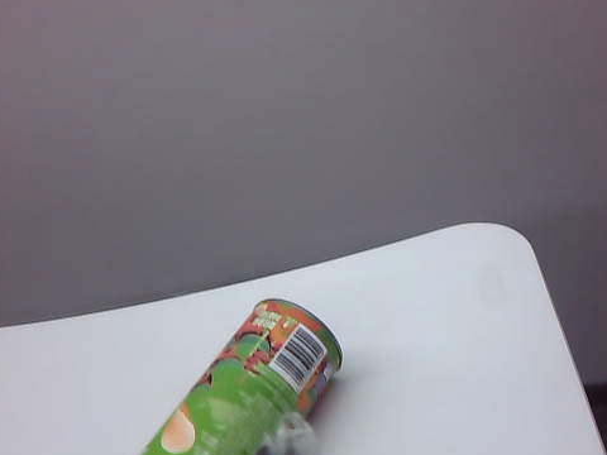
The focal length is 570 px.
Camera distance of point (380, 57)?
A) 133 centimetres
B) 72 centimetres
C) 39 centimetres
B
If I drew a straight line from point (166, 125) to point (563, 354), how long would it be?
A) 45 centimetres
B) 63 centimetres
B
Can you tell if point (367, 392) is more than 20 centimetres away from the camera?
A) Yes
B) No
A
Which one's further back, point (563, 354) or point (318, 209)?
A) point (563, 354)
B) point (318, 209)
B
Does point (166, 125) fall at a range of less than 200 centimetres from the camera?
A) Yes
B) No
A
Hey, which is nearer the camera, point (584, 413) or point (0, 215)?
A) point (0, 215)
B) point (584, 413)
B
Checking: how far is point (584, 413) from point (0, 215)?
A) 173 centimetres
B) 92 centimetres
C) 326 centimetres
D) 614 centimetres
B
